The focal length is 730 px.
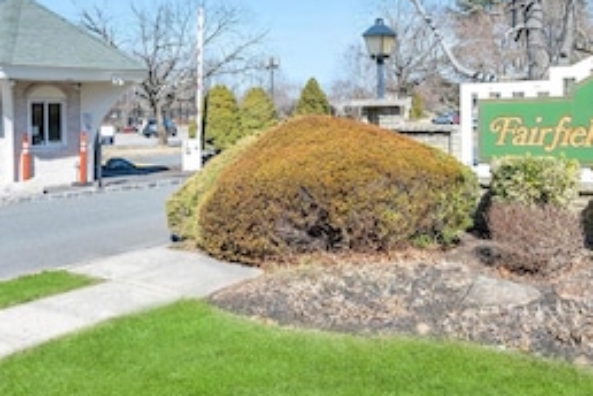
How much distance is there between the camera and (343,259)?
750cm

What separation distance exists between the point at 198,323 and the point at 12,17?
15746mm

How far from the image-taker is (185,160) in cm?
2255

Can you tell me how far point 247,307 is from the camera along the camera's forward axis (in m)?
6.41

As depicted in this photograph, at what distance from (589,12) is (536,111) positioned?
168 inches

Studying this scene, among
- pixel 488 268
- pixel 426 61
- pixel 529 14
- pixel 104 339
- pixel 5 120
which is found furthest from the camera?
pixel 426 61

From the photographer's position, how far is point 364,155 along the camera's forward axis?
7.57 metres

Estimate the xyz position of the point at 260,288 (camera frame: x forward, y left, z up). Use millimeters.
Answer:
(6793, 294, -779)

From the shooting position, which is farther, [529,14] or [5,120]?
[5,120]

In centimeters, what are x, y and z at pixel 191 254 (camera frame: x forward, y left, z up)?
(858, 114, -59)

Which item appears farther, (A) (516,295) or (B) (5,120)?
(B) (5,120)

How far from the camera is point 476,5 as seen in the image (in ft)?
38.4

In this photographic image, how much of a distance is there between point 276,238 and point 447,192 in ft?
6.19

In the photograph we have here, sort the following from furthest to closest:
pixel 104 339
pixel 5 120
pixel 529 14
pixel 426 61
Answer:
pixel 426 61
pixel 5 120
pixel 529 14
pixel 104 339

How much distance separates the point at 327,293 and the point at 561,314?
199cm

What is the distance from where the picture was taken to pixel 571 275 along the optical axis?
6829 millimetres

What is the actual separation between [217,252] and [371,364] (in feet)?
11.8

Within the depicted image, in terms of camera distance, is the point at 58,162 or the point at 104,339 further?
the point at 58,162

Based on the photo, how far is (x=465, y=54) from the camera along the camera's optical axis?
28.3 m

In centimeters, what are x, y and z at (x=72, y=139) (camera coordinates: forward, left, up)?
(1914, 558, 156)

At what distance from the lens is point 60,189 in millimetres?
17552

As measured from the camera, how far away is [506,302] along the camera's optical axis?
231 inches

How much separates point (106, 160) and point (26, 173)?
7717mm
